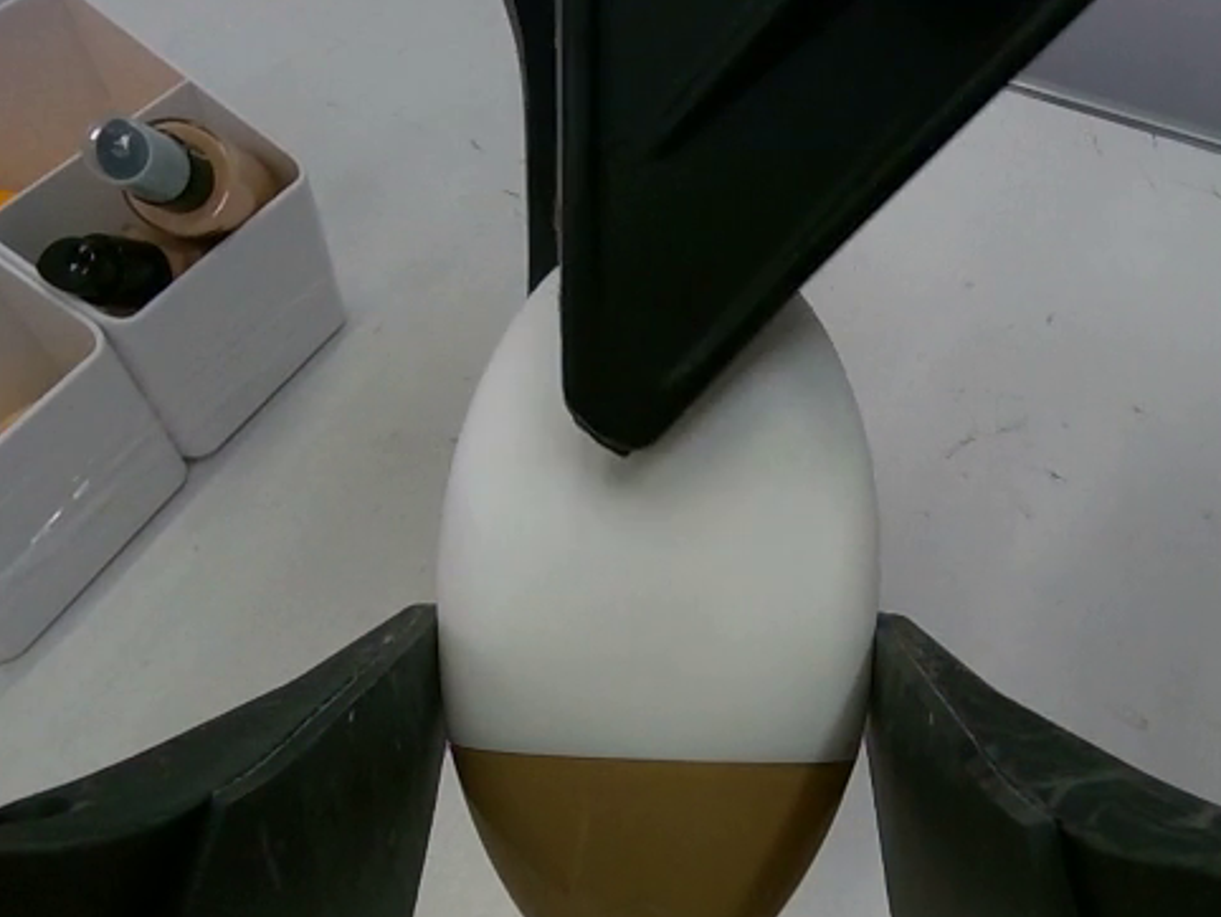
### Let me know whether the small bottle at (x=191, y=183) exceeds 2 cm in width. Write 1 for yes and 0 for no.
1

